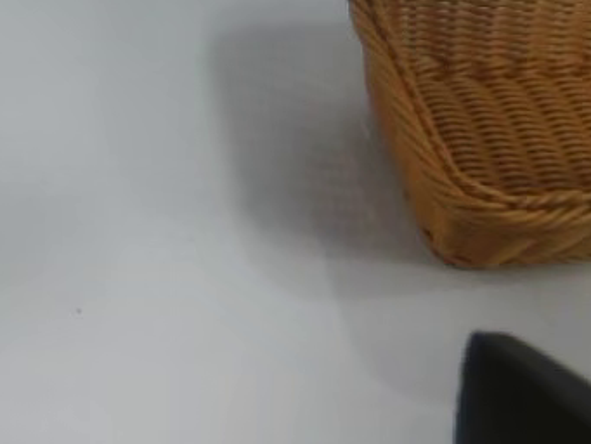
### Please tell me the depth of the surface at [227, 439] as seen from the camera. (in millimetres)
Its depth is about 385 mm.

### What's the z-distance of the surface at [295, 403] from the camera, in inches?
I'd say 15.8 in.

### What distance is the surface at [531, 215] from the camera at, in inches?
Around 15.3 in.

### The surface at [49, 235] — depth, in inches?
About 17.1 in.

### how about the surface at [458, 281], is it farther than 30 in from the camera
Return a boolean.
False

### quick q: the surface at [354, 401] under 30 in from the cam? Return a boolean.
True

